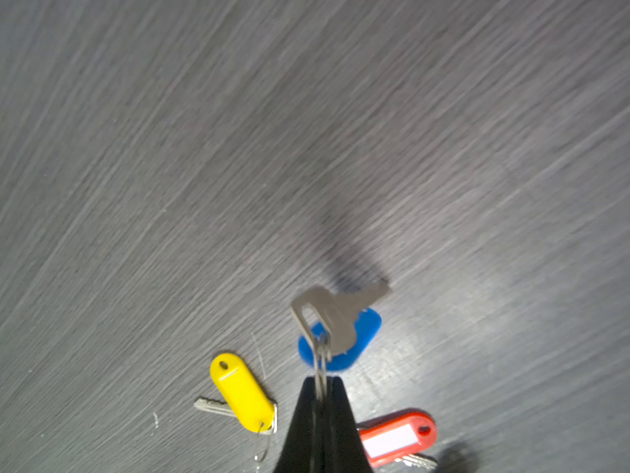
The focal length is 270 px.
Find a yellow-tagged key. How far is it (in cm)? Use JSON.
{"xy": [233, 378], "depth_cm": 15.0}
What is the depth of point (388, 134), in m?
0.111
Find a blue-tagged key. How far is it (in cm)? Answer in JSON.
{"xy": [369, 321], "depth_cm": 12.3}
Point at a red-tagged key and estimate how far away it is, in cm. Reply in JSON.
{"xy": [401, 437], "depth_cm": 14.7}
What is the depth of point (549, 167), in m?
0.105
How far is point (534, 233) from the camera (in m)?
0.112
